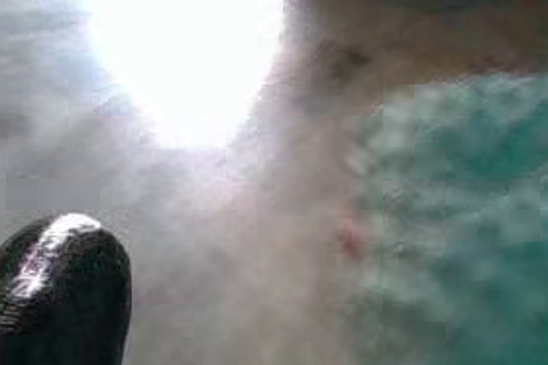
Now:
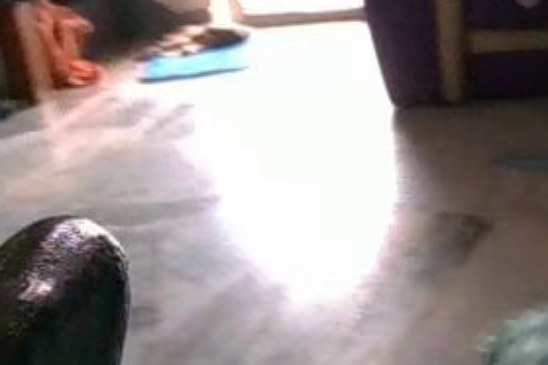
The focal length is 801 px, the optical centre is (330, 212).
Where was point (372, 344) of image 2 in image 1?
[246, 162]
